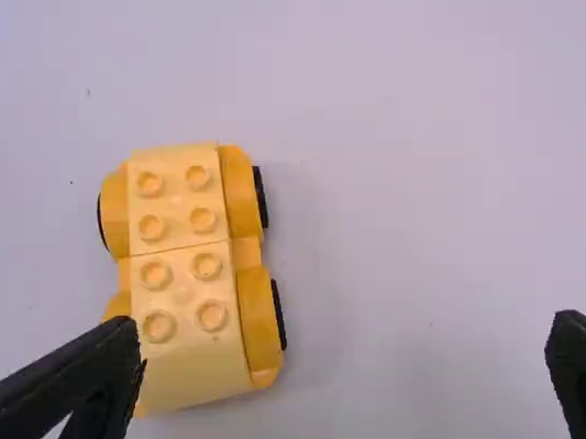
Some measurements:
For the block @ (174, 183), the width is 32 millimeters.
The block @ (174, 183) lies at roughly 152 millimeters from the camera.
